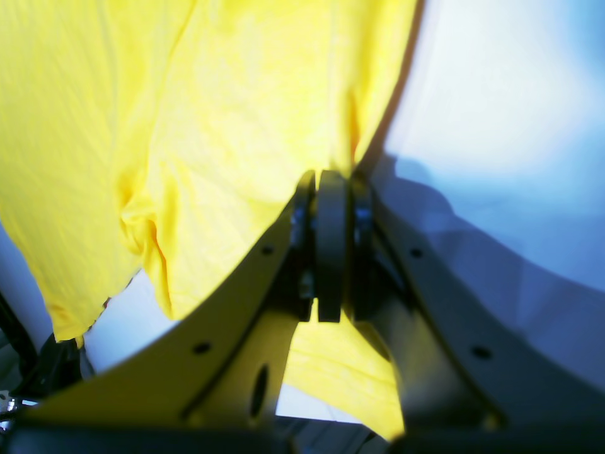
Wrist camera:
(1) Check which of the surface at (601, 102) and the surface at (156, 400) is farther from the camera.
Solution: The surface at (601, 102).
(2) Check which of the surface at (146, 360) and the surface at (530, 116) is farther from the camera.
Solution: The surface at (530, 116).
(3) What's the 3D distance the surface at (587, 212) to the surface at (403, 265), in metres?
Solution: 0.059 m.
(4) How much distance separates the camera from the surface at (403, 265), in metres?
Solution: 0.077 m.
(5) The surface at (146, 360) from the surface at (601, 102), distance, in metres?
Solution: 0.115 m.
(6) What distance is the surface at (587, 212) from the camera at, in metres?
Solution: 0.088 m.
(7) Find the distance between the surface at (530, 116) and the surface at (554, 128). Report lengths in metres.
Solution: 0.007 m.
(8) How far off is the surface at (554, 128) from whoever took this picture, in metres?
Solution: 0.087 m.
